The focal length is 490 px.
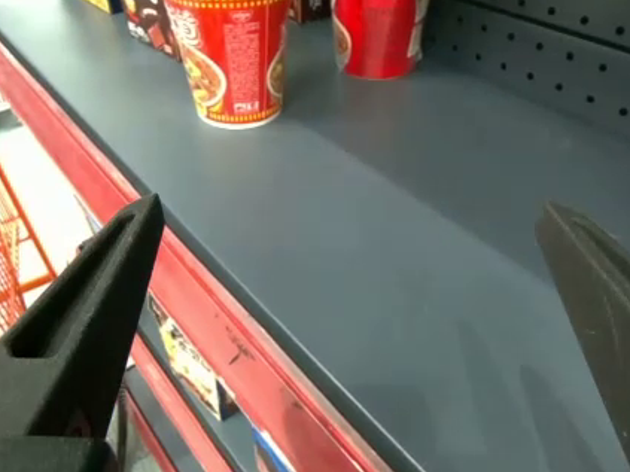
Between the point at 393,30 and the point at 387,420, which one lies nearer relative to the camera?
the point at 387,420

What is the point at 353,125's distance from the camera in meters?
0.402

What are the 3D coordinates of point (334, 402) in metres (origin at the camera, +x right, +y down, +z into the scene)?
(0.009, 0.079, 0.232)

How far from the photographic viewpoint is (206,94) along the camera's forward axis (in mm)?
378

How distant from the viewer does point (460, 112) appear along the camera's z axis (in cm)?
41.6

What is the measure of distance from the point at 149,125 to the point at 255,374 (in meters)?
0.238

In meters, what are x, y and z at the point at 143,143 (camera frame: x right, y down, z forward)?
(-0.133, -0.072, 0.377)

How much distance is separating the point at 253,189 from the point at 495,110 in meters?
0.222

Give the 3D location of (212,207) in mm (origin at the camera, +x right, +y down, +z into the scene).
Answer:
(-68, -19, 325)

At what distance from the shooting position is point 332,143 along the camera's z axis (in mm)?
381

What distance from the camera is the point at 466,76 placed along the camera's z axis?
45.5 cm

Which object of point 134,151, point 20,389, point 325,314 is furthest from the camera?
point 134,151

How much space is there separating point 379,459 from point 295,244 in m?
0.132

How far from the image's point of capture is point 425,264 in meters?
0.287

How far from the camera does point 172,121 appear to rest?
401 millimetres

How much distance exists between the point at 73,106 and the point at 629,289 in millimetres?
442

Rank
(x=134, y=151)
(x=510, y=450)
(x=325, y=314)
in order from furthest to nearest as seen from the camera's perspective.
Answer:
(x=134, y=151)
(x=325, y=314)
(x=510, y=450)

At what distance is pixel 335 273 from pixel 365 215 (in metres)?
0.055

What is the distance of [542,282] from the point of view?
0.274 metres

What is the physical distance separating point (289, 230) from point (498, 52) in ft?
0.859

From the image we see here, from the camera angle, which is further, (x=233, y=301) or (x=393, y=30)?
(x=393, y=30)

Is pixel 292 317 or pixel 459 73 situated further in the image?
pixel 459 73

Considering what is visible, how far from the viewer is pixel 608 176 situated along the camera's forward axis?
0.346 meters
